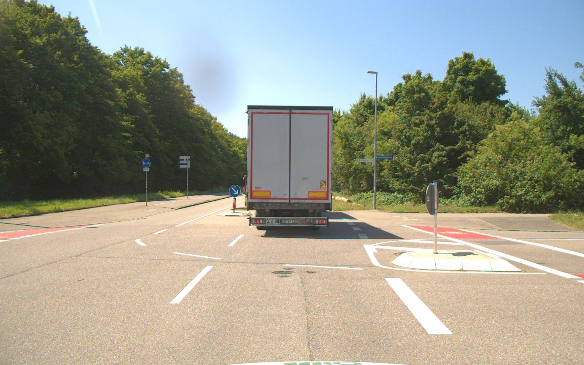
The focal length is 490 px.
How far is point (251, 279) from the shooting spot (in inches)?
312

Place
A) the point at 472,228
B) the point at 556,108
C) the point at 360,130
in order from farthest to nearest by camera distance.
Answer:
the point at 360,130 > the point at 556,108 > the point at 472,228

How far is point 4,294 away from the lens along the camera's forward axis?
6.79 m

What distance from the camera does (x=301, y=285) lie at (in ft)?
24.5

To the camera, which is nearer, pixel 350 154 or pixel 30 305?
pixel 30 305

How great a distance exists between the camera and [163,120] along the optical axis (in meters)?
68.3

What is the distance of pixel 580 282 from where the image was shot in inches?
302

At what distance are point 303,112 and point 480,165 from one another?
17.6 metres

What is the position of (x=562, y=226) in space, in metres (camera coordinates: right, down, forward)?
(10.04, 1.69, 18.58)

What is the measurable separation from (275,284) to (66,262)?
15.1ft

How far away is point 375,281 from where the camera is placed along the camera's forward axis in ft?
25.5

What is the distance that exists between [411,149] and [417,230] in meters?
16.7

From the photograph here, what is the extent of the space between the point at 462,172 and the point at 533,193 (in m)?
4.76

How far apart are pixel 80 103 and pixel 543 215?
3758 centimetres

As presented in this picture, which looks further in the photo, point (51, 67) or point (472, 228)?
point (51, 67)

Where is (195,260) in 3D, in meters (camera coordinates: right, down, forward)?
(-2.06, 1.57, 9.99)

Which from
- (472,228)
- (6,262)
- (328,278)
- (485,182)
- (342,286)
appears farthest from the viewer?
(485,182)

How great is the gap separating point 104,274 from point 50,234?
921 cm

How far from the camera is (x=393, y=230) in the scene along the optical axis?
57.1 feet

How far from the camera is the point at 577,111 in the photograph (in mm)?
28776

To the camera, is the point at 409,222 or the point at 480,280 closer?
the point at 480,280

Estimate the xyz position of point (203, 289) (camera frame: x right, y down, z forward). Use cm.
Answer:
(-138, 154, 723)

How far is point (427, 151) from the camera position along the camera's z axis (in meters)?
32.4
